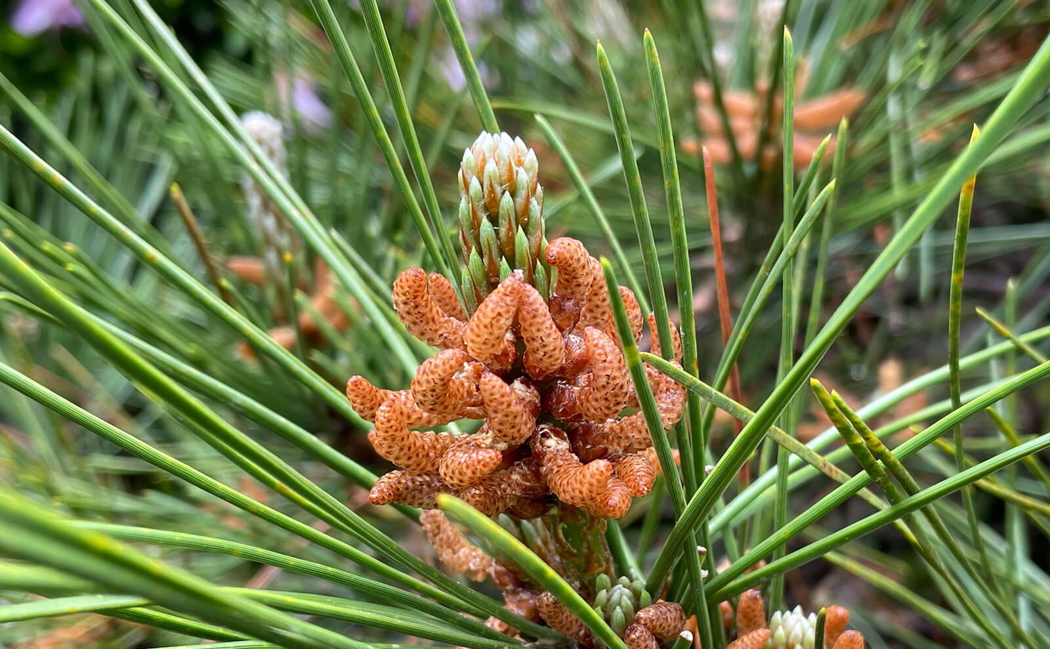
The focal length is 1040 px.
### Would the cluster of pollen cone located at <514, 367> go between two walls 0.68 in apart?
No

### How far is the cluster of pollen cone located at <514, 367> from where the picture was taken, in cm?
13.5 cm

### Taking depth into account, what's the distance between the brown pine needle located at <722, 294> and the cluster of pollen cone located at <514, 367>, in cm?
4.2 cm

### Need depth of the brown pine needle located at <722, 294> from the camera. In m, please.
0.161 m

